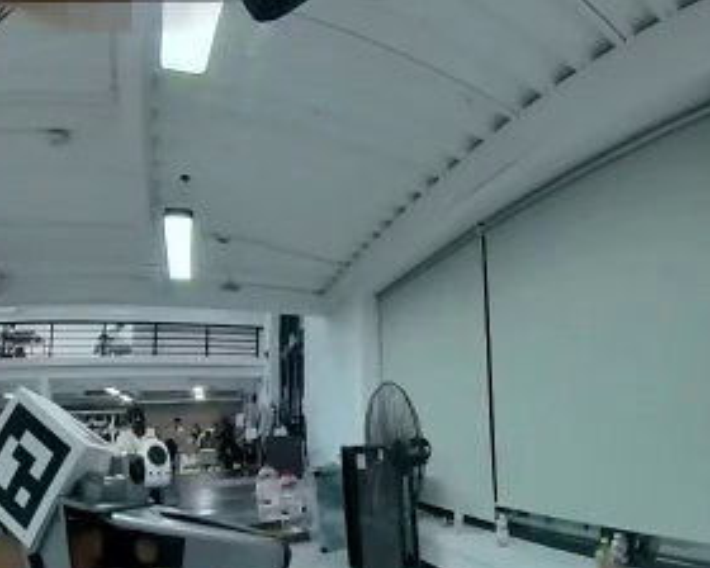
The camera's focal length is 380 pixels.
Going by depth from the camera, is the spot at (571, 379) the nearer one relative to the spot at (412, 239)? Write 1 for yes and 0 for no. 1
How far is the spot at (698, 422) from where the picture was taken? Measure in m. 1.05 metres
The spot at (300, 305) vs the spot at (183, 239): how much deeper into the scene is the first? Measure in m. 2.18 metres
